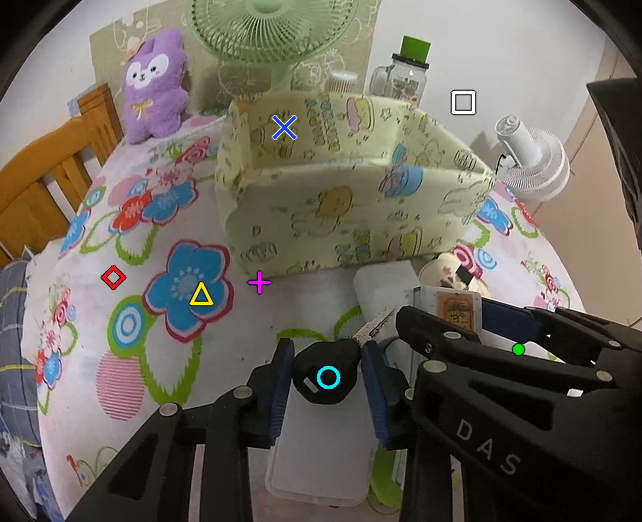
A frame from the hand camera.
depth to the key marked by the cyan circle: 10.4 cm.
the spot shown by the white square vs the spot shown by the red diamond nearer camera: The spot shown by the red diamond.
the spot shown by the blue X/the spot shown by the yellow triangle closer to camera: The spot shown by the yellow triangle.
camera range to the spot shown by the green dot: 16.3 cm.
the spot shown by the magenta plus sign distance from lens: 19.5 cm.
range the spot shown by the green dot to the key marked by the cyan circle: 18.6 cm.
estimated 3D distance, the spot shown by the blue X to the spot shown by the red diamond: 22.9 cm.
